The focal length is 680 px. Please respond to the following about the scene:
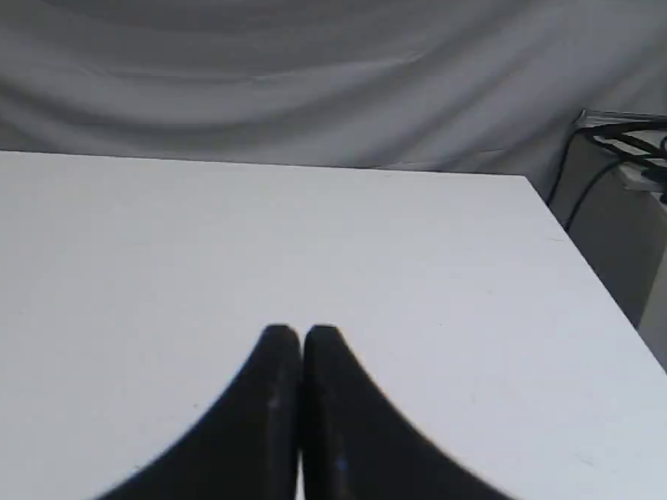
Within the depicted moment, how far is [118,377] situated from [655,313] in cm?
88.8

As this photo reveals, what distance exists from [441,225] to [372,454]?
1.840 ft

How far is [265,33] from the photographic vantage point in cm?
116.7

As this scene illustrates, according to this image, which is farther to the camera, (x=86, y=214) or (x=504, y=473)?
(x=86, y=214)

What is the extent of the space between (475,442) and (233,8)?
935 mm

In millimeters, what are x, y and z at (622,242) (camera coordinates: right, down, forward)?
(459, -13, 1113)

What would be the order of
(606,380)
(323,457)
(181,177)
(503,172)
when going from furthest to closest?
(503,172), (181,177), (606,380), (323,457)

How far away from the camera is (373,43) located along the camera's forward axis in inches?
45.63

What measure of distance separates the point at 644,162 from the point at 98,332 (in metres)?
0.96

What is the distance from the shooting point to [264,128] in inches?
51.28

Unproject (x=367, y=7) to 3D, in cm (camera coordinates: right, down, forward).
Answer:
(5.7, -40.5, 111.6)

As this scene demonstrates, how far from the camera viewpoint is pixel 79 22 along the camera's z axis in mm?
1177

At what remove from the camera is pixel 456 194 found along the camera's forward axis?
68.6 centimetres

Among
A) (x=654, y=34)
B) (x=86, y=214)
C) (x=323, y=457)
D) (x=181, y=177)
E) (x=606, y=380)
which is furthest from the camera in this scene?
(x=654, y=34)

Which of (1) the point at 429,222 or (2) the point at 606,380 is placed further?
(1) the point at 429,222

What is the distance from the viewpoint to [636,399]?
45.1cm

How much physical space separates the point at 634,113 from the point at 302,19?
635 mm

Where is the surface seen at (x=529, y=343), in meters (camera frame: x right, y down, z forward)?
(0.137, 0.065, 0.489)

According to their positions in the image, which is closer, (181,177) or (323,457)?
(323,457)

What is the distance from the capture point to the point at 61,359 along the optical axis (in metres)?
0.43

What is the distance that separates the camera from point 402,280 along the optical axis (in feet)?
1.78

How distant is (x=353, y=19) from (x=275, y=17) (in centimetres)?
13.5

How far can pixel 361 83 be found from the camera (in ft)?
3.92
